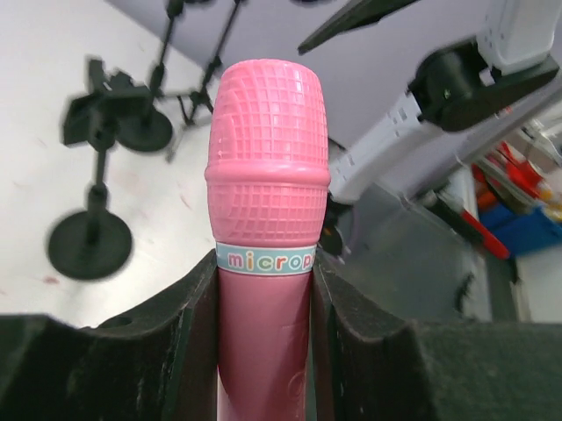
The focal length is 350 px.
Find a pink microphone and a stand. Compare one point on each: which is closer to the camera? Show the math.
Pink microphone: at (266, 173), depth ≈ 10.5 cm
Stand: at (199, 96), depth ≈ 61.2 cm
Compare the depths: 10.5 < 61.2
Closer to the camera: pink microphone
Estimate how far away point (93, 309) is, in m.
0.454
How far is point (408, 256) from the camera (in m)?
0.817
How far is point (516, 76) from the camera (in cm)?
36.9
